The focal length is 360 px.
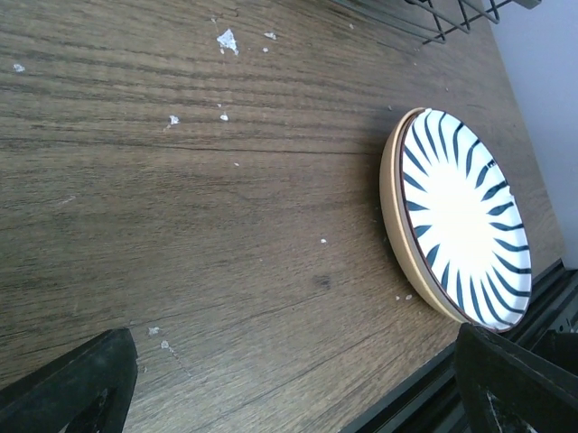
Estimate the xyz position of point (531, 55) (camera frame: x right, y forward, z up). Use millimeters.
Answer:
(450, 659, 310)

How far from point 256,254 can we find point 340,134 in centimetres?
13.2

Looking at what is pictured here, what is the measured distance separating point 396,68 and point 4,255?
14.55 inches

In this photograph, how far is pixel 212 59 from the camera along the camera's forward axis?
220mm

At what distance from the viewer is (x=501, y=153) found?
1.689 ft

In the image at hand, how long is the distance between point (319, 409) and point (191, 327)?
94 millimetres

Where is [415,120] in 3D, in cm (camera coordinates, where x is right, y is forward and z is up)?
(10.7, 30.7, 8.7)

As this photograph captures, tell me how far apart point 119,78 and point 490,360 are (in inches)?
7.73

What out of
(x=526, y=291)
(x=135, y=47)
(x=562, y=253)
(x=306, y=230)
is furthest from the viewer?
(x=562, y=253)

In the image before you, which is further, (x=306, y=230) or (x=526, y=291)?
(x=526, y=291)

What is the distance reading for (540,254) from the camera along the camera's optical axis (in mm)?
514

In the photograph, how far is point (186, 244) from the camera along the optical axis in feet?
0.590

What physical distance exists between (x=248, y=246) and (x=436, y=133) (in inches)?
9.09

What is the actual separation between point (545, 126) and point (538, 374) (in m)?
0.757

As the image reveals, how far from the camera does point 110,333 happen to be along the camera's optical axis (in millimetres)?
86

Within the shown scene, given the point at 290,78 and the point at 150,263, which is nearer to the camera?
the point at 150,263

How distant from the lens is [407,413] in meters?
0.252

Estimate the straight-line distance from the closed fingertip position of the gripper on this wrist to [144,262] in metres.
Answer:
0.100

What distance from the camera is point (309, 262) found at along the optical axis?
22.9 centimetres

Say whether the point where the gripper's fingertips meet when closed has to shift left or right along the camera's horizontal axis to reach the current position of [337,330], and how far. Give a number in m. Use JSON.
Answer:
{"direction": "right", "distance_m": 0.028}

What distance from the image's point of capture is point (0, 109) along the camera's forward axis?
14.4 centimetres

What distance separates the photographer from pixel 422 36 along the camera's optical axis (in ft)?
1.438

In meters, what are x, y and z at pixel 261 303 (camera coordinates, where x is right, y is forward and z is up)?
(-0.018, 0.199, -0.047)

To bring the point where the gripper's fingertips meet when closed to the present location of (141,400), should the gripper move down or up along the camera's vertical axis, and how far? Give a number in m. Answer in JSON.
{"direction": "down", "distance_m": 0.043}

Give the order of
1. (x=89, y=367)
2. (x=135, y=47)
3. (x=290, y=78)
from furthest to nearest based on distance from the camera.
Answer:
1. (x=290, y=78)
2. (x=135, y=47)
3. (x=89, y=367)

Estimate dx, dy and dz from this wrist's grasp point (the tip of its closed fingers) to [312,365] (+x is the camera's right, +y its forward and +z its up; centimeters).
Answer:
(1.1, 11.5, -5.2)

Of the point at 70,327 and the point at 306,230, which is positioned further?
the point at 306,230
